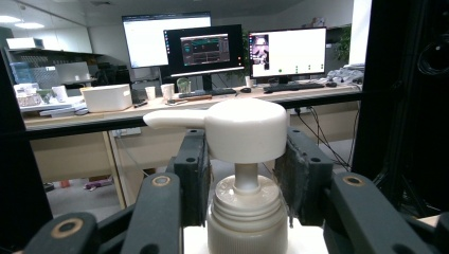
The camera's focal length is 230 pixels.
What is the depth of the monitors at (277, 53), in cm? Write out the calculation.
Real span ≈ 56.9 cm
Edge pixels: (249, 55), (324, 50)
Span in pixels = √((324 − 249)² + (55 − 50)²) = 75 px
Distance from the camera = focal length × real span ÷ span in pixels = 230 × 56.9 ÷ 75 = 174.5 cm
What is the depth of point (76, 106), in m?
1.49
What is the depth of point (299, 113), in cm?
158.9
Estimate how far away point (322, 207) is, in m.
0.08
